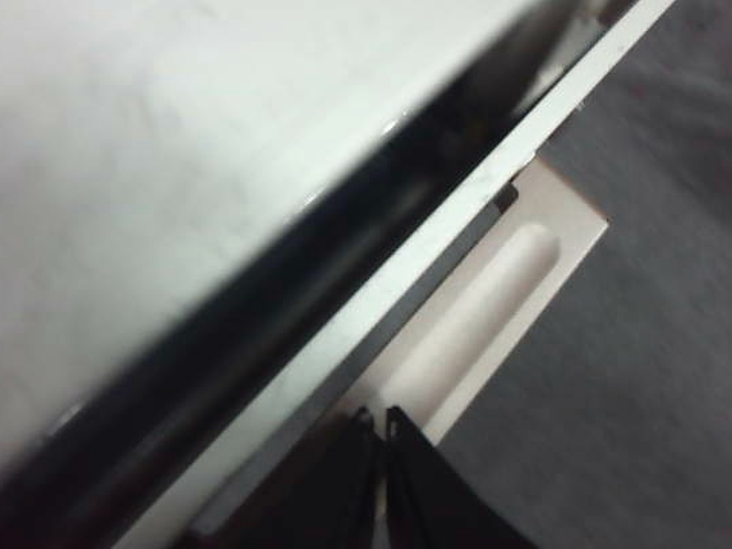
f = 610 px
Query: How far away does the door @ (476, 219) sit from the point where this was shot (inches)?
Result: around 4.7 inches
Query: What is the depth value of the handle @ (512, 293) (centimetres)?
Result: around 11.8 centimetres
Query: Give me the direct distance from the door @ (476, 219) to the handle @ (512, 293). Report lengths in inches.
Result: around 0.6 inches
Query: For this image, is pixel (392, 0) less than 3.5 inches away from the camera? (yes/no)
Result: no
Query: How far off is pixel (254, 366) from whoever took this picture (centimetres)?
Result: around 12.0 centimetres
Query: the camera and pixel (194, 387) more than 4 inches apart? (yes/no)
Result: yes
